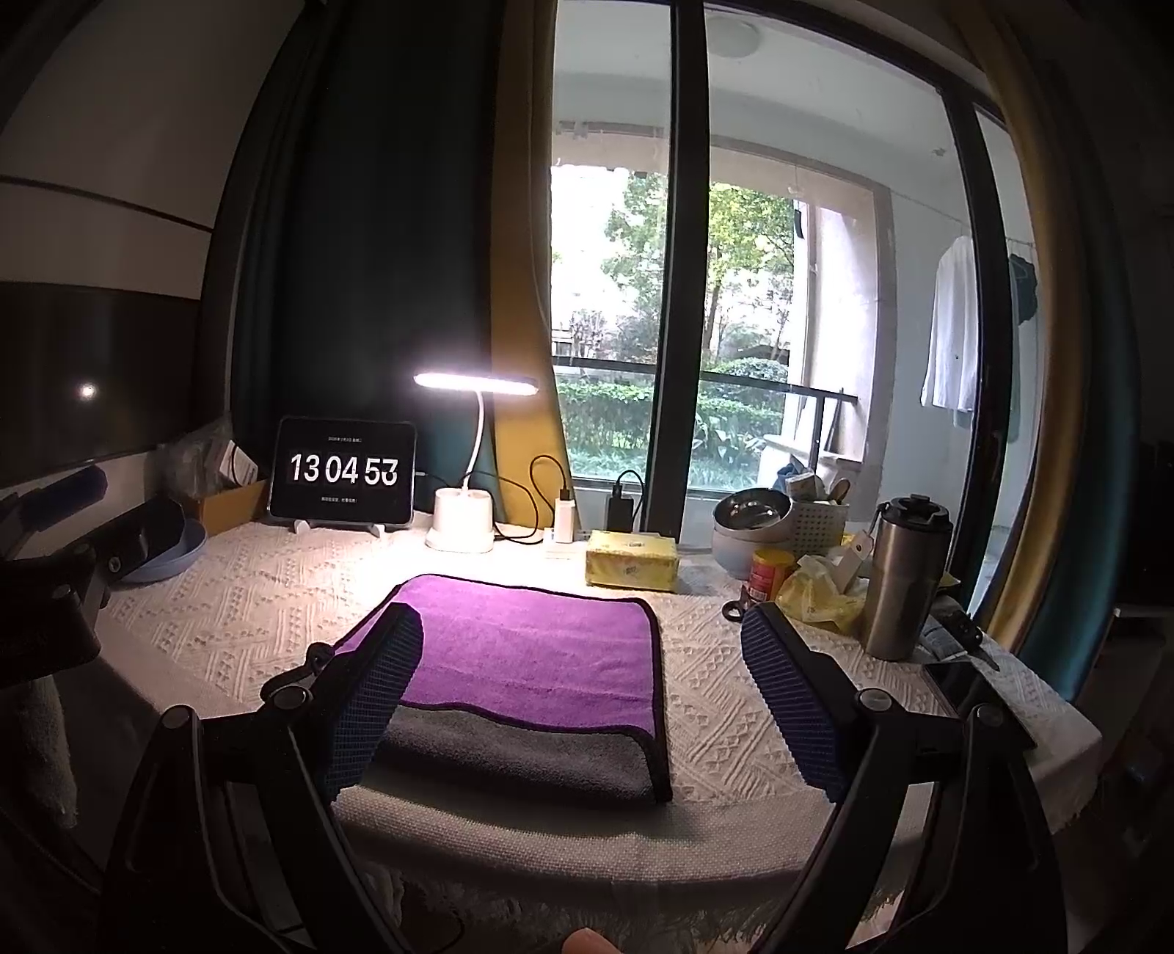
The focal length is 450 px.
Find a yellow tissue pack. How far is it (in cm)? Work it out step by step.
Position in the image: (633, 561)
Opposite edges: (585, 557), (678, 564)
Apparent size = sqrt((678 - 585)^2 + (564 - 557)^2) = 93 px
Real size ≈ 12.0 cm
Distance from the camera = focal length * real size / apparent size = 450 * 12.0 / 93 = 58.1 cm
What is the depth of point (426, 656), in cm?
37.8
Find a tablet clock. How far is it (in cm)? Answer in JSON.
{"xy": [336, 472], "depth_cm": 67.2}
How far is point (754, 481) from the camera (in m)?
2.743
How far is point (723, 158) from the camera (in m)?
1.933
